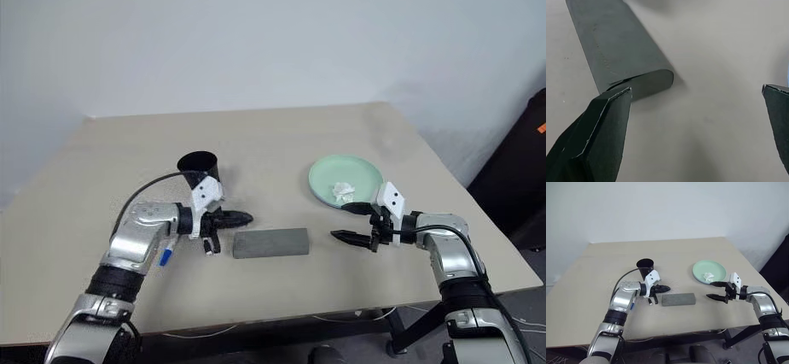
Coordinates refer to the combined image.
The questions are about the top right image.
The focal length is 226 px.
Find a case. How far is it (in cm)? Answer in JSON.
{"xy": [615, 42], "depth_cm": 18.7}
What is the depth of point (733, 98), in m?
0.191
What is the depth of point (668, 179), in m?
0.144
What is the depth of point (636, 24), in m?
0.207
